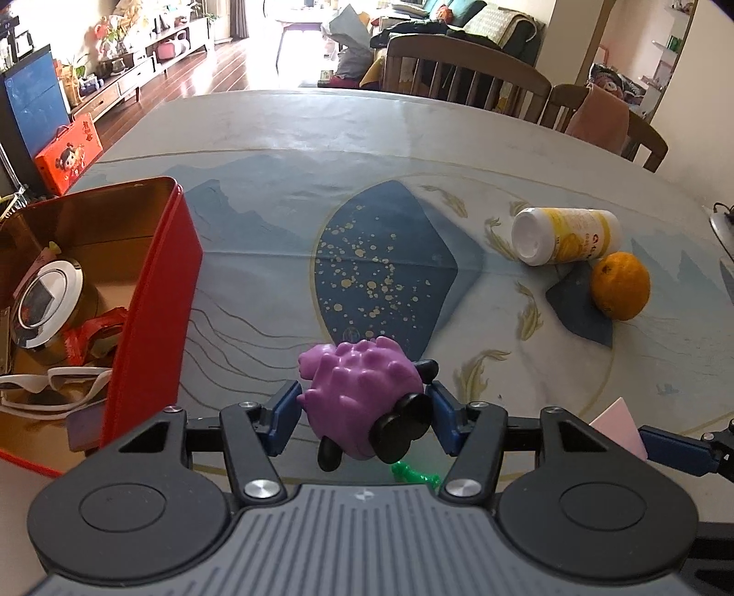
<question>How long would a straight line from the spot at column 228, row 41 to the table at column 367, row 138 be (inches)? Write numbers in words.</question>
<answer>one hundred eighty-three inches</answer>
<question>The spot at column 377, row 113 to the spot at column 464, row 468, how far (inches)? Write numbers in words.</question>
<answer>sixteen inches</answer>
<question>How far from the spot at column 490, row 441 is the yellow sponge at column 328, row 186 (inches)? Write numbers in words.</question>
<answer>can't see any yellow sponge</answer>
<question>Say how far the spot at column 578, row 229 is from the spot at column 456, row 348. In inches, please. Write numbers in words.</question>
<answer>five inches</answer>
<question>Can the camera see the purple spiky toy right now? Yes or no?</question>
<answer>yes</answer>
